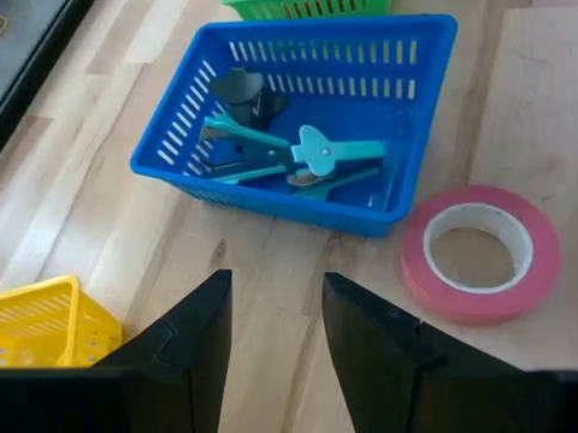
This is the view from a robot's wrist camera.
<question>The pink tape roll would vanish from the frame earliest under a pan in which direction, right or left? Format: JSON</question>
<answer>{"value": "left"}</answer>
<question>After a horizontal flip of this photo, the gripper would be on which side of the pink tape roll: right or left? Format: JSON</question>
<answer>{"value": "right"}</answer>
